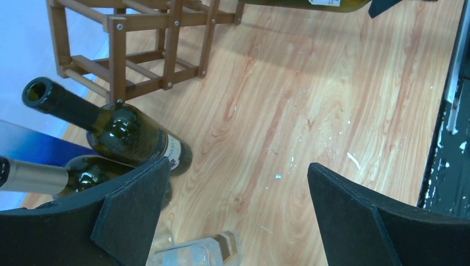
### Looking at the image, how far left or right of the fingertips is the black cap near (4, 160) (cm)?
Around 19.3 centimeters left.

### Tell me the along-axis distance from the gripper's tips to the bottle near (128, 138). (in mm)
98 millimeters ahead.

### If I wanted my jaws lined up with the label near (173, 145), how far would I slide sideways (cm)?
About 10.6 centimeters left.

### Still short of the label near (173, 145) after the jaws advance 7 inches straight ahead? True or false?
False

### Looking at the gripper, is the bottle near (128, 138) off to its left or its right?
That's left.

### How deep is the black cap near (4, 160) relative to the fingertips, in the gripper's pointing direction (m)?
0.023 meters.

